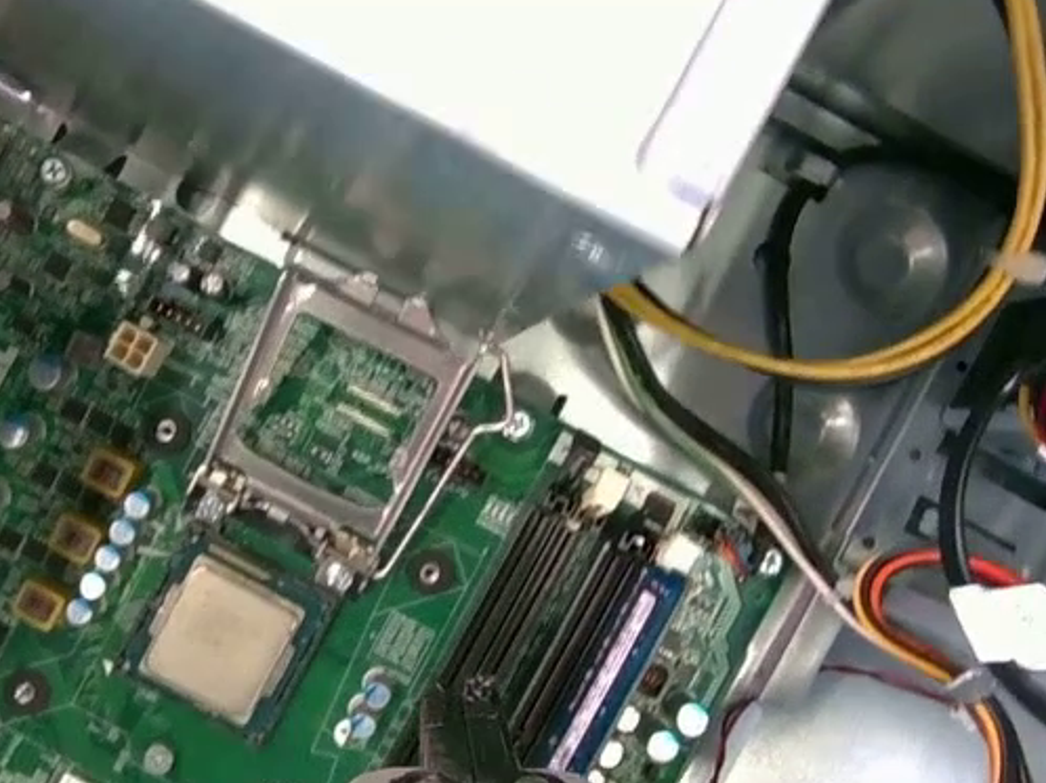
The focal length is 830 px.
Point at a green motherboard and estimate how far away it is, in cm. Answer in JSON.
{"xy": [40, 622], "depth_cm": 20.1}
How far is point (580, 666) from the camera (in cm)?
20.2
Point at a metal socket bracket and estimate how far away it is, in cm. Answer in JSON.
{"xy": [349, 307], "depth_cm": 18.3}
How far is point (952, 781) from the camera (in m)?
0.224
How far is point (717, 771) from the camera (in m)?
0.212
